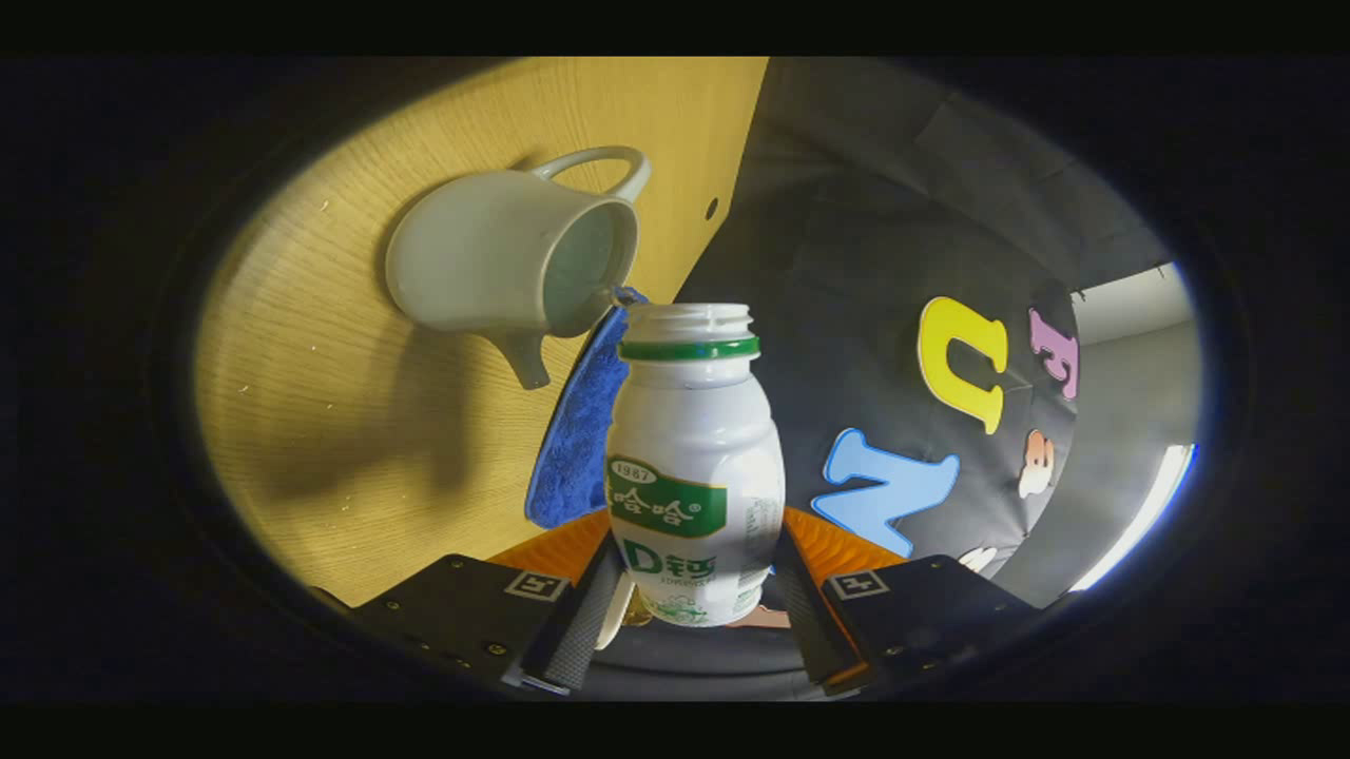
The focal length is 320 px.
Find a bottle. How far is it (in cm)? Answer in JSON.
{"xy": [691, 446], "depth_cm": 8.6}
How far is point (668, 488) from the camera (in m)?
0.087
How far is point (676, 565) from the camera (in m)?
0.097
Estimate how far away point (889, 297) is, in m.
0.491
